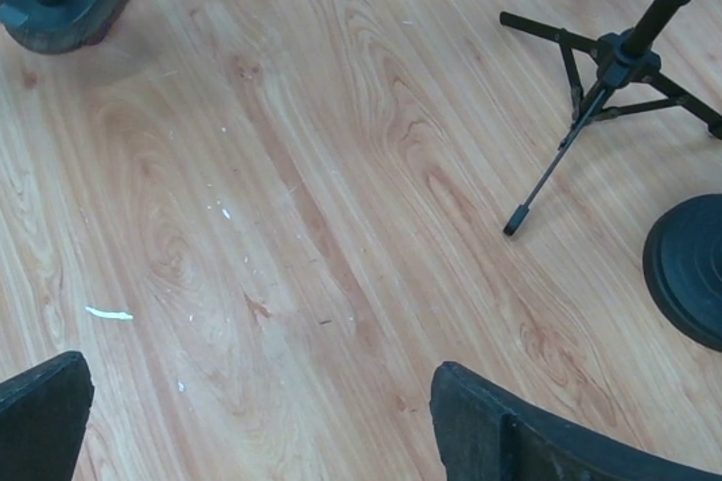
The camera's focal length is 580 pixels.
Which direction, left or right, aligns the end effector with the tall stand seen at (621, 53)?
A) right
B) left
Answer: A
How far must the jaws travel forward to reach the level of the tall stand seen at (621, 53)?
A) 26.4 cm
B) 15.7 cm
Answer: A
